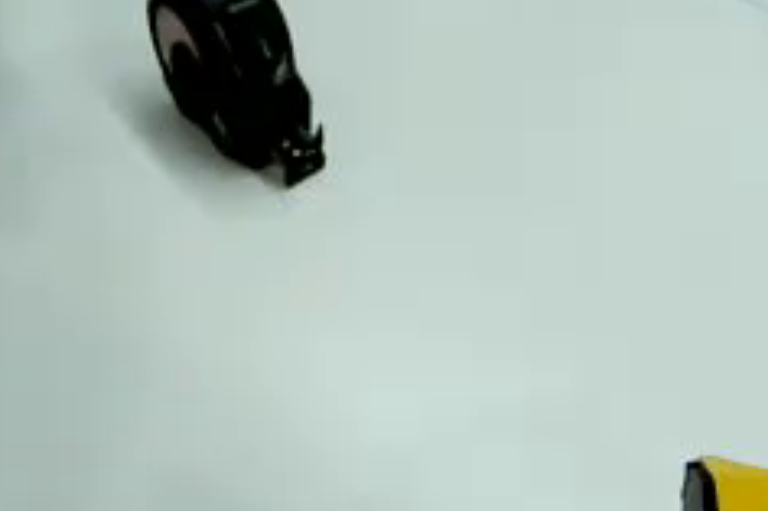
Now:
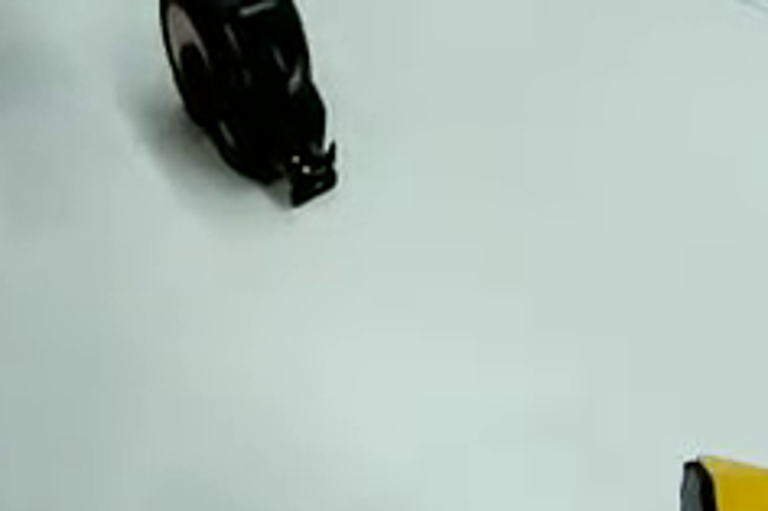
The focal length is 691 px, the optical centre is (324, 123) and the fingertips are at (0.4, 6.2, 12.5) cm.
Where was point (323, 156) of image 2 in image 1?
[311, 139]
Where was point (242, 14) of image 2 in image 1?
[230, 11]
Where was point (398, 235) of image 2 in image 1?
[386, 225]
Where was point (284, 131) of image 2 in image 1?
[274, 118]
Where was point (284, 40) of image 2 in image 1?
[270, 34]
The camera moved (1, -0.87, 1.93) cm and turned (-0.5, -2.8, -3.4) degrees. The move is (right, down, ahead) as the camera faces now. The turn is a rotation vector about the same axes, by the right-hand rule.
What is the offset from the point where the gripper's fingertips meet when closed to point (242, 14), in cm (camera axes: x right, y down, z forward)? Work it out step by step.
Same point in image 1: (230, 11)
Lens distortion: small
With the camera's turn undone = (230, 11) rotated by (0.5, 2.8, 3.4) degrees = (271, 1)
Parallax in x = 271 − 242 = 29 px
Pixels from centre = 271 − 324 = -53 px
Depth = (focal length × move right − pixels from centre × move ahead) ÷ parallax = (691 × 1 − (-53) × 1.93) ÷ 29 = (691 − (-102.29)) ÷ 29 = 793.29 ÷ 29 = 27.4 cm
Right of the camera = (x − centre x) × depth ÷ focal length = (242 − 324) × 27.4 ÷ 691 = -3.3 cm
Down from the camera = (y − centre y) × depth ÷ focal length = (14 − 123) × 27.4 ÷ 691 = -4.3 cm
From the fingertips = (right, down, depth) − fingertips = (-3.3, -4.3, 27.4) − (0.4, 6.2, 12.5) = (-3.7, -10.5, 14.9) cm
If I closed now, would that point be between the fingertips? no
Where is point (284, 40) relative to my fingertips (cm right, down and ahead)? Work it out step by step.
Same point in image 1: (270, 34)
Lens distortion: small
With the camera's turn undone = (270, 34) rotated by (0.5, 2.8, 3.4) degrees = (309, 26)
Parallax in x = 309 − 284 = 25 px
Pixels from centre = 309 − 324 = -15 px
Depth = (focal length × move right − pixels from centre × move ahead) ÷ parallax = (691 × 1 − (-15) × 1.93) ÷ 25 = (691 − (-28.95)) ÷ 25 = 719.95 ÷ 25 = 28.8 cm
Right of the camera = (x − centre x) × depth ÷ focal length = (284 − 324) × 28.8 ÷ 691 = -1.7 cm
Down from the camera = (y − centre y) × depth ÷ focal length = (40 − 123) × 28.8 ÷ 691 = -3.5 cm
From the fingertips = (right, down, depth) − fingertips = (-1.7, -3.5, 28.8) − (0.4, 6.2, 12.5) = (-2.1, -9.7, 16.3) cm
If I closed now, would that point be between the fingertips? no
